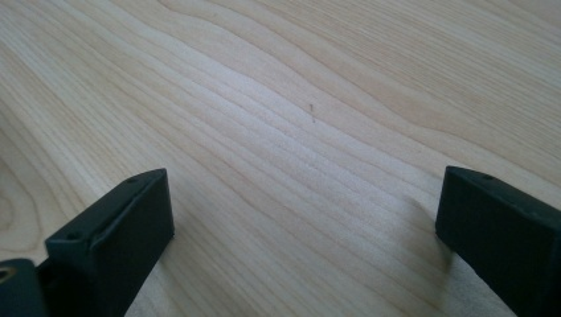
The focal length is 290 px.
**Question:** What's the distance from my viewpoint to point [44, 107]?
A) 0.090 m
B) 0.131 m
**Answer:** B

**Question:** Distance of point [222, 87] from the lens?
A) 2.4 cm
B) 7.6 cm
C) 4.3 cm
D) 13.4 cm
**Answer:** D

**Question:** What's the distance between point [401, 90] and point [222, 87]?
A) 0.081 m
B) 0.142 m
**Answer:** A

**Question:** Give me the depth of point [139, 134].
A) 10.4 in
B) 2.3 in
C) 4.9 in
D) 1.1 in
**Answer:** C

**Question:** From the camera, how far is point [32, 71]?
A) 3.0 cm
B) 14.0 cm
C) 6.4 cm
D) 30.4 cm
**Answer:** B

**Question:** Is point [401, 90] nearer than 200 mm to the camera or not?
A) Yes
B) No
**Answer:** A

